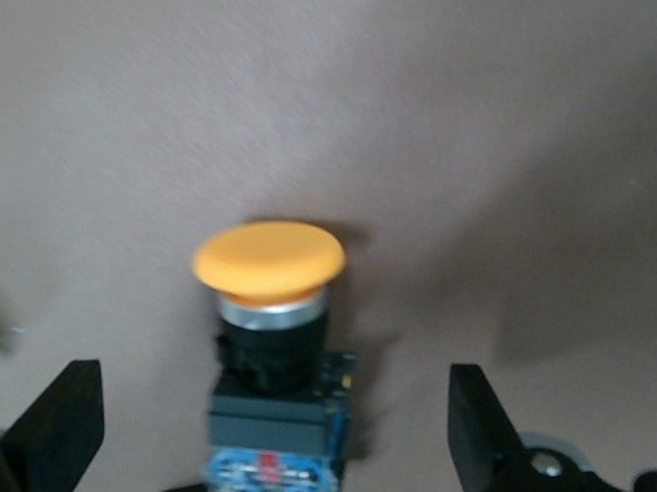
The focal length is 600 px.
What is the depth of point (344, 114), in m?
0.171
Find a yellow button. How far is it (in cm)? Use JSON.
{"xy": [266, 263], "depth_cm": 14.9}
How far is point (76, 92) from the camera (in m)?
0.187
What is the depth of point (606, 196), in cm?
16.0
